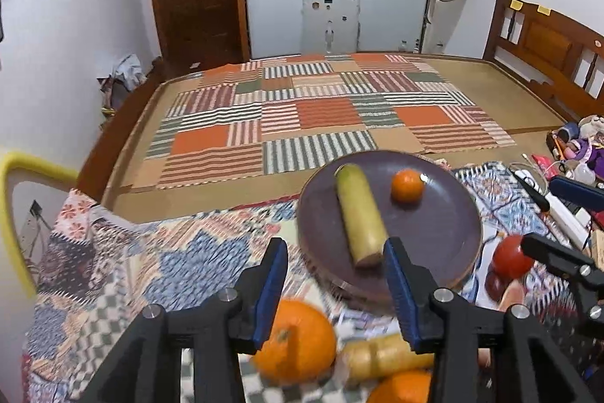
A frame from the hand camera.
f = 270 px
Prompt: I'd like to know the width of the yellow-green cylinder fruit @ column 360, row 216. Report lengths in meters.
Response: about 0.035 m

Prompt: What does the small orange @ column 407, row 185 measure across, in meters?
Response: about 0.038 m

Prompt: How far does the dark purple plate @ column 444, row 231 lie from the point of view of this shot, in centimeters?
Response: about 26.4 cm

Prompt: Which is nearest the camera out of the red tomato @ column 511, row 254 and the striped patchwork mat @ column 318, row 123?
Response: the red tomato

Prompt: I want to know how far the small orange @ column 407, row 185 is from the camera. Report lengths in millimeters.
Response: about 278 mm

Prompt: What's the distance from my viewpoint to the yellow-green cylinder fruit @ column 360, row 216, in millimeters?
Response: about 240 mm

